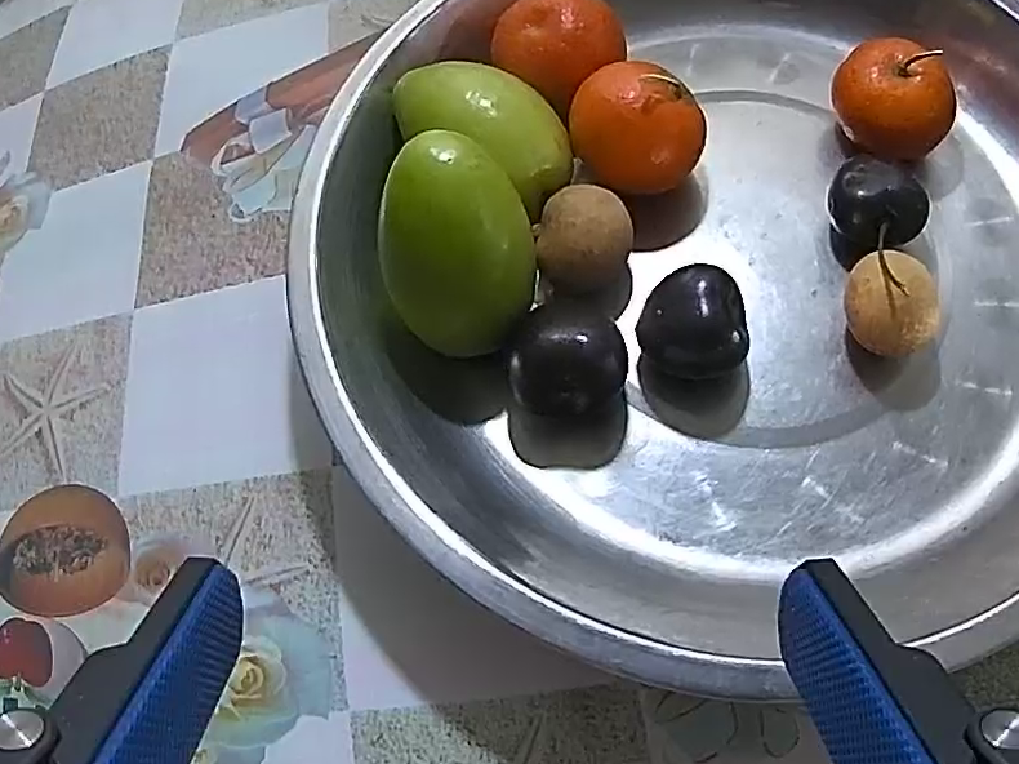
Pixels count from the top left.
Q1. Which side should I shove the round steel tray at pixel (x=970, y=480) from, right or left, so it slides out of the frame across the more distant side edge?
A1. Right.

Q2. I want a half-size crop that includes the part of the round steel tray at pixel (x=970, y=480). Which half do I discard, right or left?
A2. Left.

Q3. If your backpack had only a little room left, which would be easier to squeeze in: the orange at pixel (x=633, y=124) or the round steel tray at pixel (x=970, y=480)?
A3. The orange.

